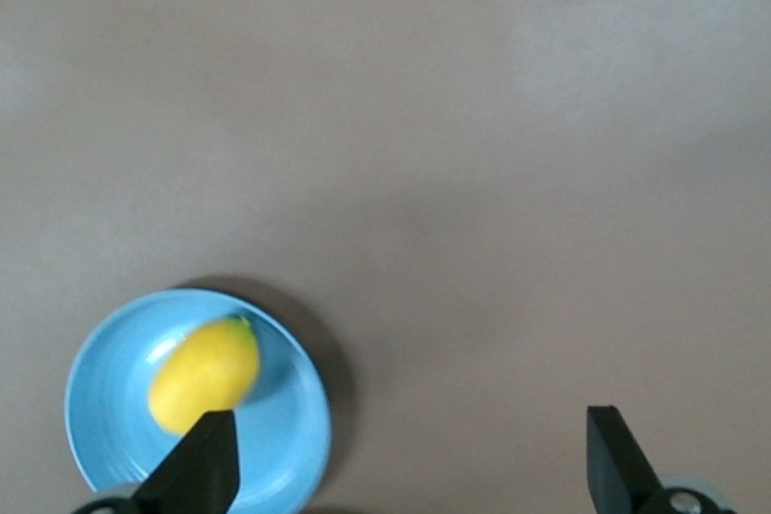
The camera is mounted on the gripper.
Relative to the end effector, the lemon falls on the left.
The approach-axis offset between the TCP and the blue plate at 117,442 is 27.1 centimeters.
The camera sees the lemon at a depth of 40.5 centimeters.
With the gripper as reference, the blue plate at 117,442 sits to the left.
